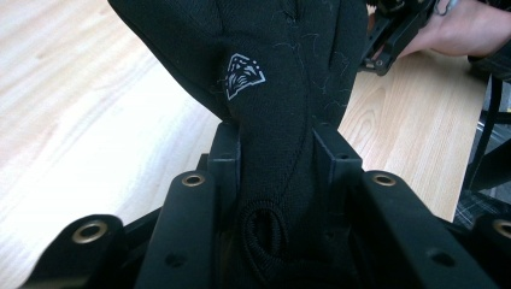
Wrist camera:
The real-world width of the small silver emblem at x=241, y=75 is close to 1.4 centimetres.
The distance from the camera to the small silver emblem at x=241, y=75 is 10.0 centimetres.
